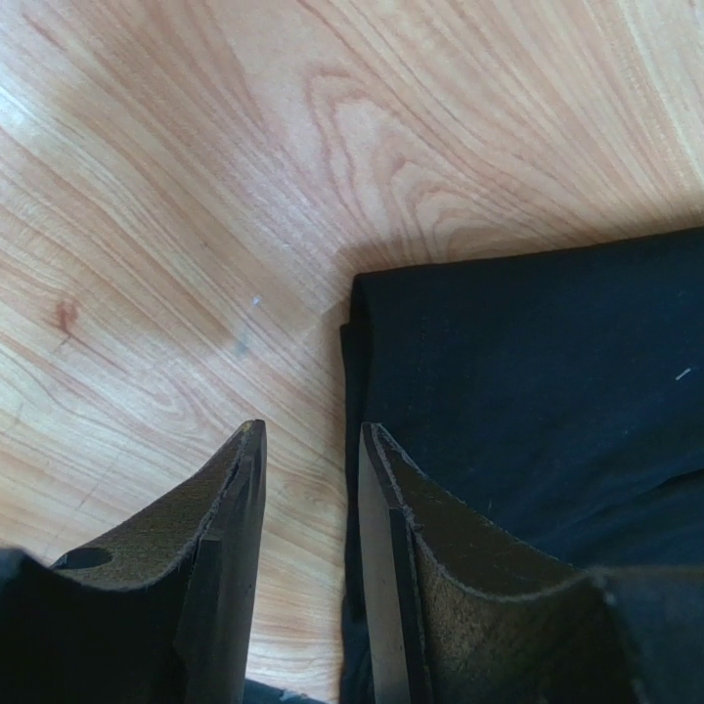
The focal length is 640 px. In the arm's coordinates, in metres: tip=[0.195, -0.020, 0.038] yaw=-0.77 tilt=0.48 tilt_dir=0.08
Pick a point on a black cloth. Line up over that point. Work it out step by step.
Black cloth: pixel (635, 352)
Spot straight below the gripper: (272, 368)
Gap right in the picture: about 0.127 m
Gap up in the picture: about -0.015 m, ignoring height (the point only appears above the landing spot because of the viewpoint)
Picture right, in the arm's axes = (cos(yaw), sin(yaw)) = (cos(-0.77), sin(-0.77)) = (0.718, -0.696)
Picture up, in the arm's axes = (-sin(yaw), cos(yaw)) = (0.696, 0.718)
Move = gap right * picture right + gap up * picture up = 0.127 * (0.718, -0.696) + (-0.015) * (0.696, 0.718) = (0.081, -0.099) m
New position = tip + move = (0.195, -0.020) + (0.081, -0.099) = (0.276, -0.119) m
Length of the move = sqrt(0.081^2 + (-0.099)^2) = 0.128 m
Already lined up (within 0.02 m)? 0.128 >= 0.02, so no
